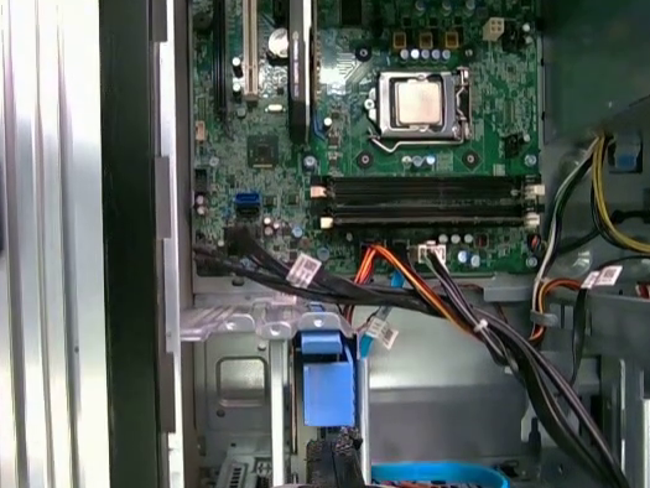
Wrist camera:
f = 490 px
Taking depth into account, the point at (589, 126) and the point at (420, 374) are 20.2 cm apart.
For the point at (301, 359) versus the point at (436, 159), the deeper object is the point at (436, 159).
The point at (235, 67) lies at roughly 33.5 cm from the camera.
The distance of the point at (301, 359) from the point at (235, 67) is about 21.8 cm.
From the lens, the point at (420, 374) is about 36.3 cm away.
